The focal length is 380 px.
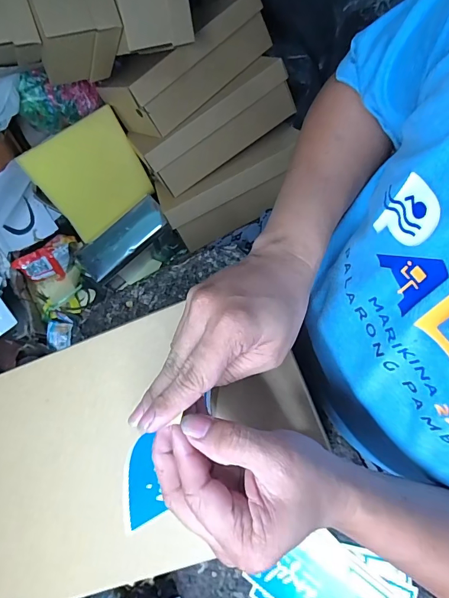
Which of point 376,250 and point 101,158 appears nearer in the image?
point 376,250

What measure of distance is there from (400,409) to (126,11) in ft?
2.18

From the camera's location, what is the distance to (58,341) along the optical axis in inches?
36.41

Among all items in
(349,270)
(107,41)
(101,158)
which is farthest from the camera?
(101,158)

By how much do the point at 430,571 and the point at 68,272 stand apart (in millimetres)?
867

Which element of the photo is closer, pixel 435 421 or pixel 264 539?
pixel 264 539

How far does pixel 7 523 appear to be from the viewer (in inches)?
15.09

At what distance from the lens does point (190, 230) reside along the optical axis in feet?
2.67

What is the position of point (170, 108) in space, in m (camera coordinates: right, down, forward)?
(-0.129, -0.451, 0.838)

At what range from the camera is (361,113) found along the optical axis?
0.32m

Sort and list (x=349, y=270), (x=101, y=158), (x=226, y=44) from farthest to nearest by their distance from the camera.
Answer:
(x=101, y=158), (x=226, y=44), (x=349, y=270)

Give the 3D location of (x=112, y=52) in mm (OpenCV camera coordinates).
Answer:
(-202, -445, 622)

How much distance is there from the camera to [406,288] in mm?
250

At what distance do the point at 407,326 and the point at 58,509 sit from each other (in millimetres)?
343

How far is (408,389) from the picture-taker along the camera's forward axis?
0.29 meters

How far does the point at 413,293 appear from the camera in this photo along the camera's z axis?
0.25 metres

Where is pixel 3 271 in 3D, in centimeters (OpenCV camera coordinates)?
(-50.5, -6.7, 83.8)

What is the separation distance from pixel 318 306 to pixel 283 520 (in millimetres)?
181

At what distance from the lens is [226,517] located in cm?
23.6

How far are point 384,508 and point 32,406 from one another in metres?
0.31

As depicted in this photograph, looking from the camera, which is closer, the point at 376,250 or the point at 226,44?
the point at 376,250

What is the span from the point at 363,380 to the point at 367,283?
0.09 m

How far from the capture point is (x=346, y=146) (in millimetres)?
319
